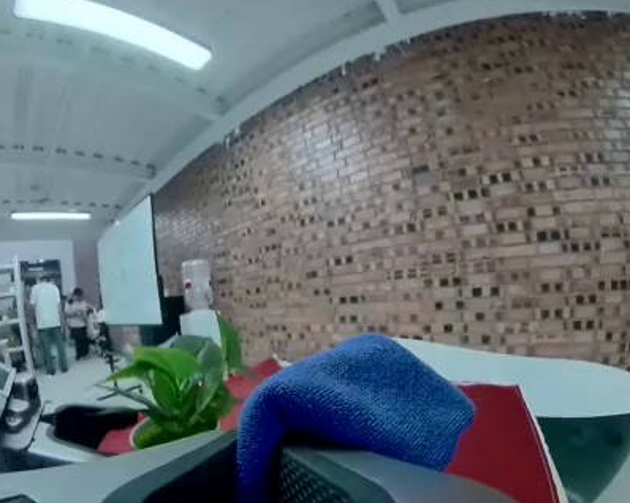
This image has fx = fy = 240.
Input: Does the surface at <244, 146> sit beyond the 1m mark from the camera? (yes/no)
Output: yes
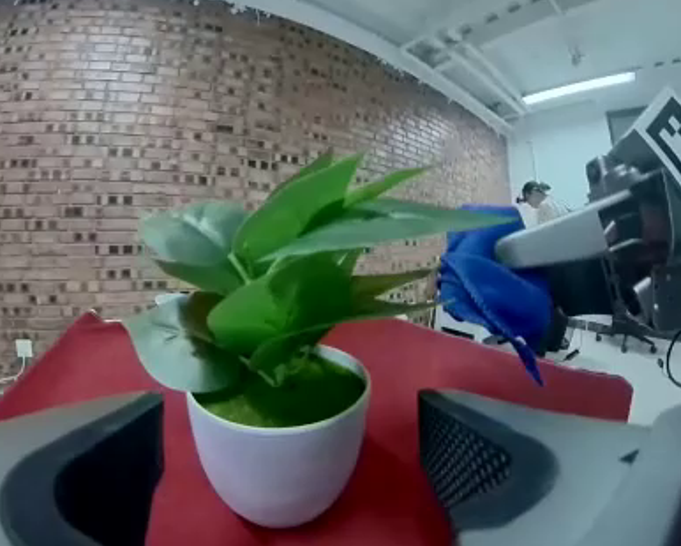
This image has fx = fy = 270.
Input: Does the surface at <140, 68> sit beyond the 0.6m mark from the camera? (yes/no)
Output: yes
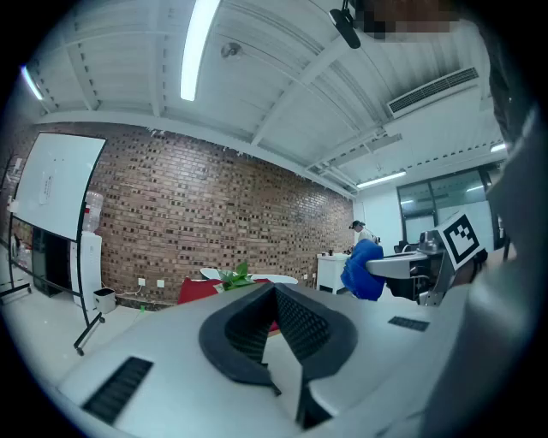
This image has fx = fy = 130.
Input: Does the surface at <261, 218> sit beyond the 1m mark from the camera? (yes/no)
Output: yes
